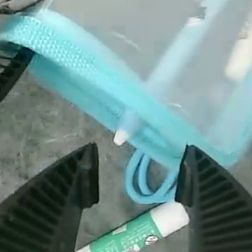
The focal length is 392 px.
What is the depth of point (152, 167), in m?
0.27
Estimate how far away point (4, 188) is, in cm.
26.0
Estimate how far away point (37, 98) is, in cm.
25.2
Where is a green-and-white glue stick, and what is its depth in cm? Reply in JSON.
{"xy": [127, 239], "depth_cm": 25.8}
